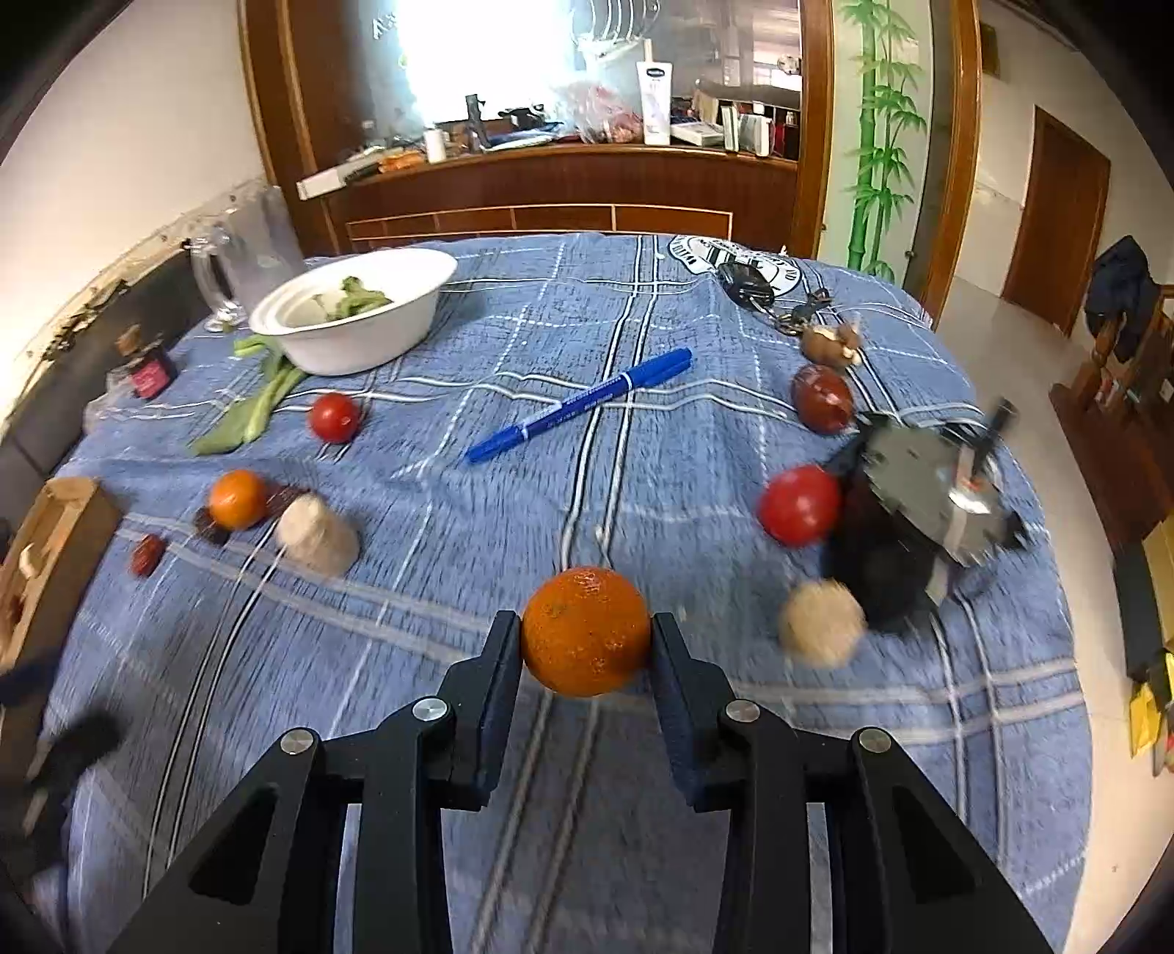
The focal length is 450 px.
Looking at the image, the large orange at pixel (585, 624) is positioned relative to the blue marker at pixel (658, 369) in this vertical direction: down.
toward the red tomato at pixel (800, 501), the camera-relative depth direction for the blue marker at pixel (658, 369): closer
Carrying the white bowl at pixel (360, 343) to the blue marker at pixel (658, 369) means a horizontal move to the right in the frame.
